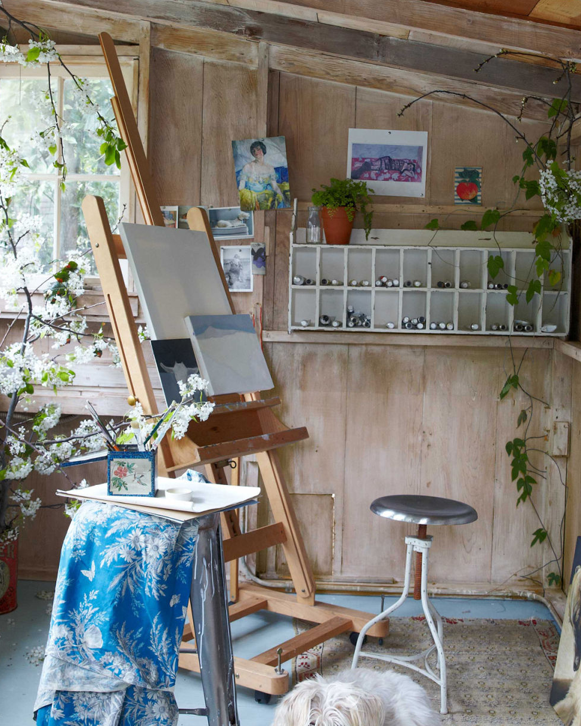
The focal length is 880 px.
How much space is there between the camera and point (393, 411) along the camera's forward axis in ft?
13.2

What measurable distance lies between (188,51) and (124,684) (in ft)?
8.98

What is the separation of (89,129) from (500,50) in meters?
1.82

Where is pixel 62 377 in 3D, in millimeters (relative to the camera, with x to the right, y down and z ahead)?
(-813, 50, 3161)

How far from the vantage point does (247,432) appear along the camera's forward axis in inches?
131

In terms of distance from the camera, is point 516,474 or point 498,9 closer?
point 498,9

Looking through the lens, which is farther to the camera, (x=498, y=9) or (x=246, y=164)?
(x=246, y=164)

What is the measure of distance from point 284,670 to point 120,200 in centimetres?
214

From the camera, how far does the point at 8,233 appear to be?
3181mm

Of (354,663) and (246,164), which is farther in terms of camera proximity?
(246,164)

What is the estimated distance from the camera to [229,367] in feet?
10.6

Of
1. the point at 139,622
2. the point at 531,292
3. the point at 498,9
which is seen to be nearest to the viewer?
the point at 139,622

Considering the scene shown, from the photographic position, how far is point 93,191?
3.98 m

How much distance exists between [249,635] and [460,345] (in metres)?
1.54

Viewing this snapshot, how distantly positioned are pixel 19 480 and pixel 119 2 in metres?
2.13

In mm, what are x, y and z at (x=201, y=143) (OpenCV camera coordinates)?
(-403, -992, 3959)

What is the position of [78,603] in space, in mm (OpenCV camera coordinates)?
(-550, 622, 2312)

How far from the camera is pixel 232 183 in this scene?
3.96m

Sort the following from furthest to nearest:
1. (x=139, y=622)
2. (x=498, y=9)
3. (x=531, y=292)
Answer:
(x=531, y=292), (x=498, y=9), (x=139, y=622)

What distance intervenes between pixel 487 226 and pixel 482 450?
101cm

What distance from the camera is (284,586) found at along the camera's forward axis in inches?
161

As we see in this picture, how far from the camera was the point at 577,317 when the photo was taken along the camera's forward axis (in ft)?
12.5

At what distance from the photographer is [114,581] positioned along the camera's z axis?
2271 millimetres
